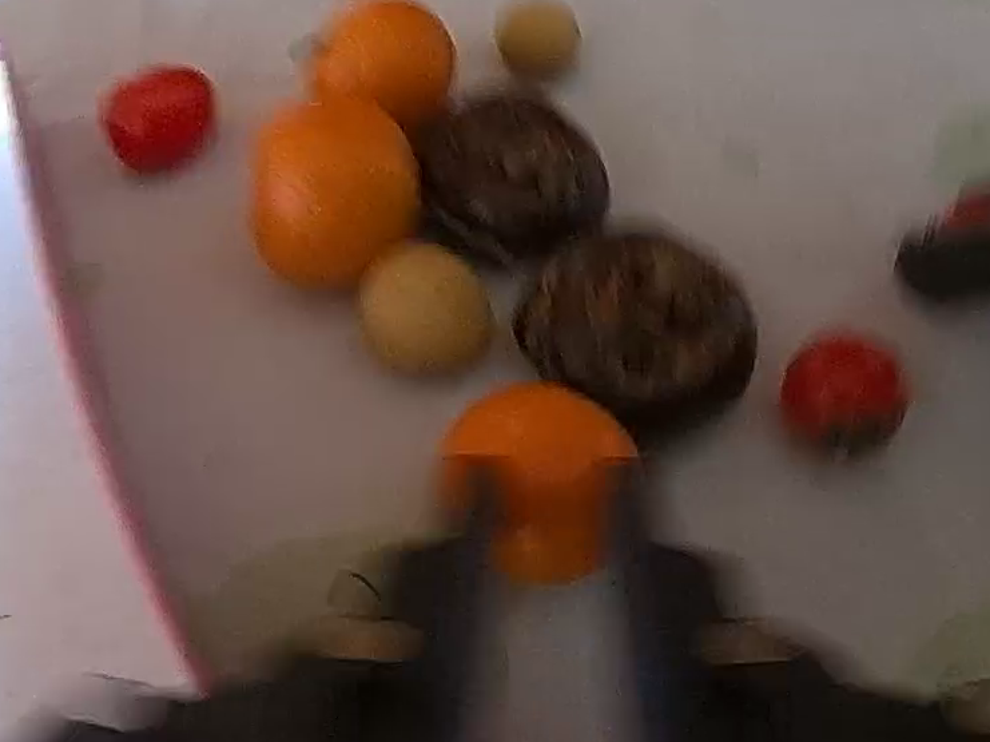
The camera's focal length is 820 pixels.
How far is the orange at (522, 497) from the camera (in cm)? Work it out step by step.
Actual span: about 3.2 cm
Endpoints: (499, 570), (559, 387)
Apparent span = sqrt((559 - 499)^2 + (570 - 387)^2) = 193 px
Depth = focal length * actual span / apparent span = 820 * 3.2 / 193 = 13.6 cm
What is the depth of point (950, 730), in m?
0.062
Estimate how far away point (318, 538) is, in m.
0.149
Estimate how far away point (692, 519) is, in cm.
15.8
